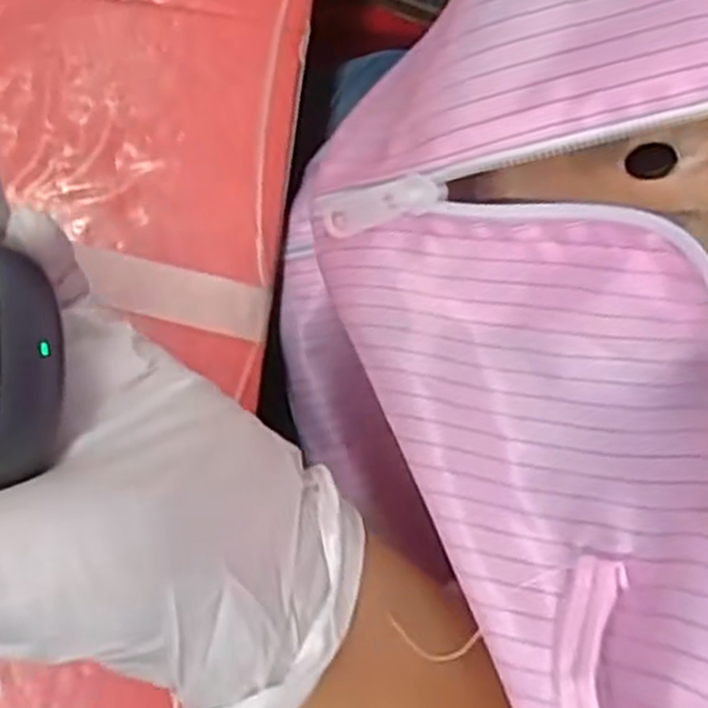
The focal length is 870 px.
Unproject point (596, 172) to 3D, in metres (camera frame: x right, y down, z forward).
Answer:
(0.057, -0.045, 0.220)

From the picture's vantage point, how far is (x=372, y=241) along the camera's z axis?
0.755 ft

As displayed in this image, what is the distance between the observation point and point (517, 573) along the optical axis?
8.11 inches

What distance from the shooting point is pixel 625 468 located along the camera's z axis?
20.1 centimetres

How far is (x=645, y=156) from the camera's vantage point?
218 millimetres

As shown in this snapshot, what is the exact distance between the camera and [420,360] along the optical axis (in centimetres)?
22.0

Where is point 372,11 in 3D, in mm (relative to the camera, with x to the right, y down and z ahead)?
(15, -259, 642)

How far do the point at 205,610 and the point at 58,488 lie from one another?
0.124 ft

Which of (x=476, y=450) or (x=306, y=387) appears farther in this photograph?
(x=306, y=387)

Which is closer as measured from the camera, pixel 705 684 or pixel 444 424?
pixel 705 684

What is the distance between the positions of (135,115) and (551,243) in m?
0.170

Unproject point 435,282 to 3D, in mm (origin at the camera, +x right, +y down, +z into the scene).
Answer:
(19, -19, 225)

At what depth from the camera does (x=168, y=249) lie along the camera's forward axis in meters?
0.307

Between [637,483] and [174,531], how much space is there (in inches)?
3.75

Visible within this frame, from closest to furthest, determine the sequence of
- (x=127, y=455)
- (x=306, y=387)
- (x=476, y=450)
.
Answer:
(x=127, y=455), (x=476, y=450), (x=306, y=387)

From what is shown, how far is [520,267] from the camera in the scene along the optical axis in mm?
216

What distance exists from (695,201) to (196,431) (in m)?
0.123

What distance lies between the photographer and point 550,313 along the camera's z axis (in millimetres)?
214

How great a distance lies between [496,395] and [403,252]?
1.64 inches

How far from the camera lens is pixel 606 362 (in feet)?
0.682

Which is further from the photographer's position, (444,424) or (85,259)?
(85,259)

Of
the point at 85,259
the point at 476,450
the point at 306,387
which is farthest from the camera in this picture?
the point at 306,387

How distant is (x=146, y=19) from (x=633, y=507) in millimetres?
236
